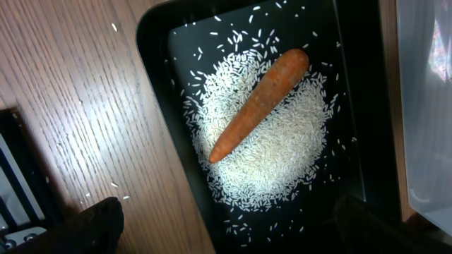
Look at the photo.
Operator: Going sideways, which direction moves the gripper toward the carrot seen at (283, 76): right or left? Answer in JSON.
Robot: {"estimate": "right"}
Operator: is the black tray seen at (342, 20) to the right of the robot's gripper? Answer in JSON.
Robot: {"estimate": true}
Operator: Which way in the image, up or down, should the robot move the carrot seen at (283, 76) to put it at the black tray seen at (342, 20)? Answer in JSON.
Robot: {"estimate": "up"}
